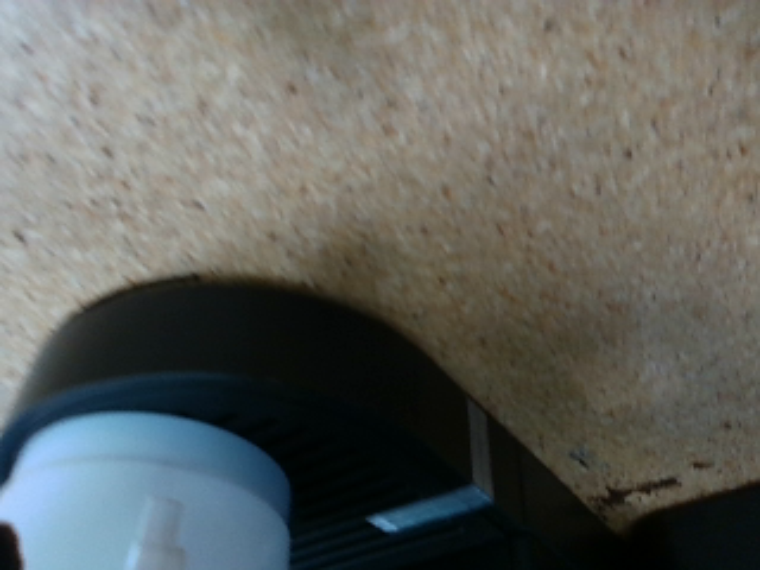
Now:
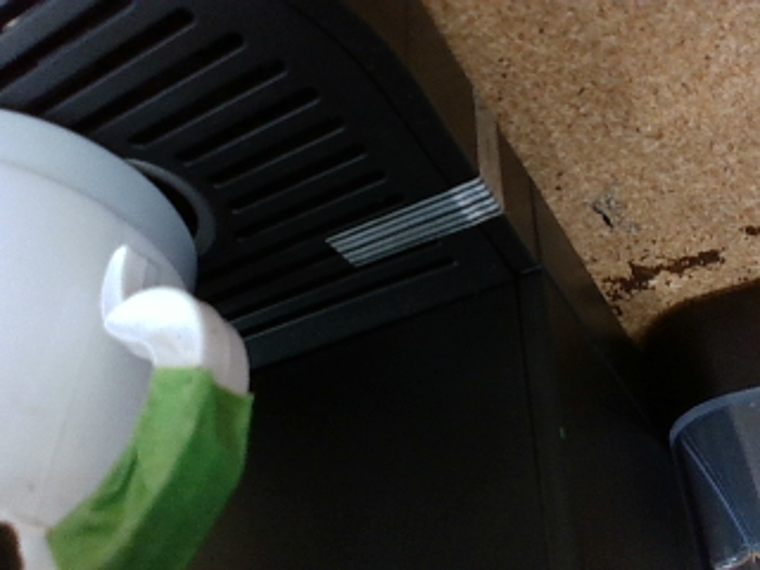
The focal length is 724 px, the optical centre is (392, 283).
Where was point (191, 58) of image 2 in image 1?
[275, 437]
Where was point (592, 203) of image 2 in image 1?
[569, 453]
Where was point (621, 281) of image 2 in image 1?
[602, 499]
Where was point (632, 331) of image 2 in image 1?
[619, 529]
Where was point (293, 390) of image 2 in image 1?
out of view
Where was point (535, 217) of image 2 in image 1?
[522, 481]
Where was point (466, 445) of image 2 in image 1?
out of view
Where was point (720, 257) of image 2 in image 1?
[678, 482]
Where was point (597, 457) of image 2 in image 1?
out of view
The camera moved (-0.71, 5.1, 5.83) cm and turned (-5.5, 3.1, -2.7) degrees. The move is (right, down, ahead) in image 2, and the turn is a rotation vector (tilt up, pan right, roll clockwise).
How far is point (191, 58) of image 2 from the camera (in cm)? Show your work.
In image 1: (275, 437)
Lens distortion: small
Corrected for the turn = (275, 437) rotated by (5.5, -3.1, 2.7) degrees = (231, 360)
Disparity in y = 360 − 58 = 302 px
Pixels from centre = 360 − 283 = 77 px
Depth = (focal length × move down − pixels from centre × move ahead) / disparity = (724 × 5.1 − 77 × 5.83) / 302 = (3692.4 − 448.91) / 302 = 3243.49 / 302 = 10.7 cm
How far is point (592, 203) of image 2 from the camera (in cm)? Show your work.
In image 1: (569, 453)
Lens distortion: small
Corrected for the turn = (569, 453) rotated by (5.5, -3.1, 2.7) degrees = (519, 387)
Disparity in y = 387 − 203 = 184 px
Pixels from centre = 387 − 283 = 104 px
Depth = (focal length × move down − pixels from centre × move ahead) / disparity = (724 × 5.1 − 104 × 5.83) / 184 = (3692.4 − 606.32) / 184 = 3086.08 / 184 = 16.8 cm
